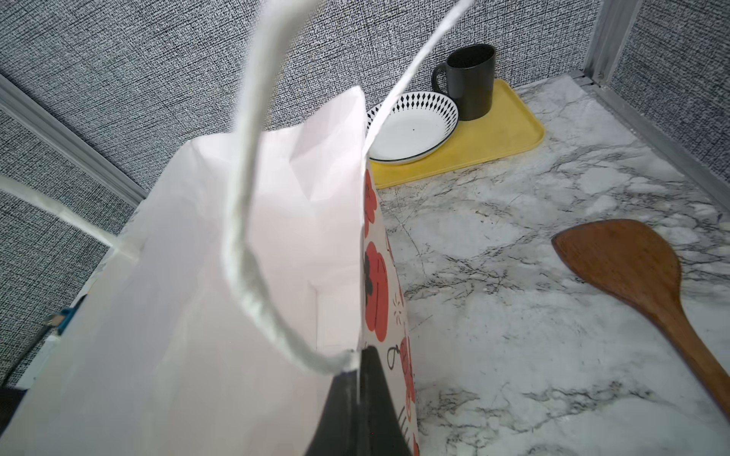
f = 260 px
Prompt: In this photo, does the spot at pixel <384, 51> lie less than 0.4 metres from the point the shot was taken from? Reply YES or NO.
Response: NO

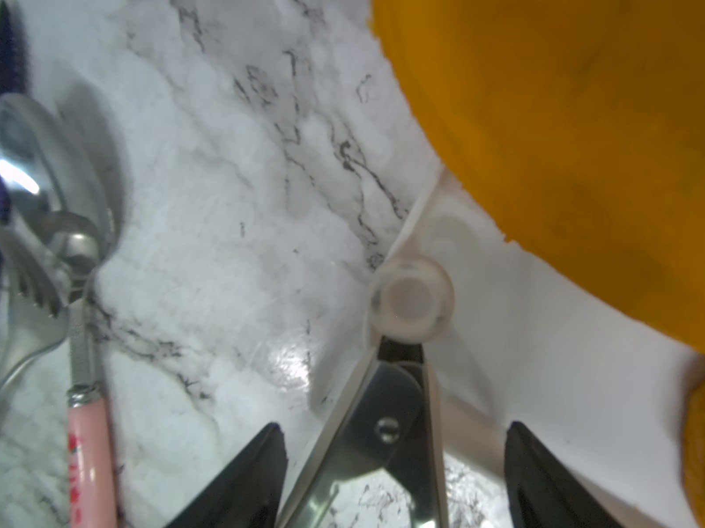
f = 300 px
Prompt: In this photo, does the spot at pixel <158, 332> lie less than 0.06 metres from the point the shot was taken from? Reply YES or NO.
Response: NO

